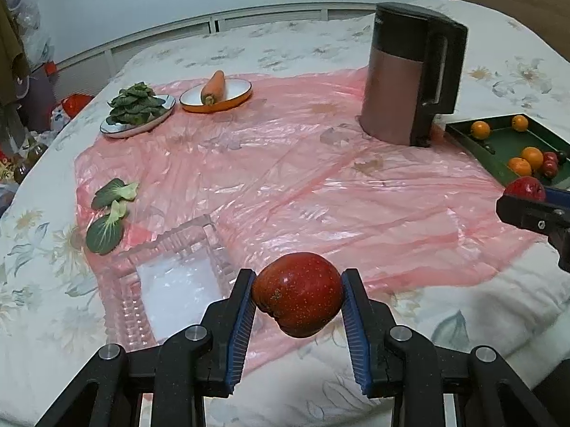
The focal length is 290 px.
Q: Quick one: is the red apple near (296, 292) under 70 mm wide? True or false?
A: True
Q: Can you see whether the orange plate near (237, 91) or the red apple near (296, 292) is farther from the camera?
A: orange plate
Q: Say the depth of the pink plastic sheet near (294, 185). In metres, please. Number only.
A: 0.379
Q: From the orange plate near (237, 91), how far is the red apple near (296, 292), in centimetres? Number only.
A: 63.6
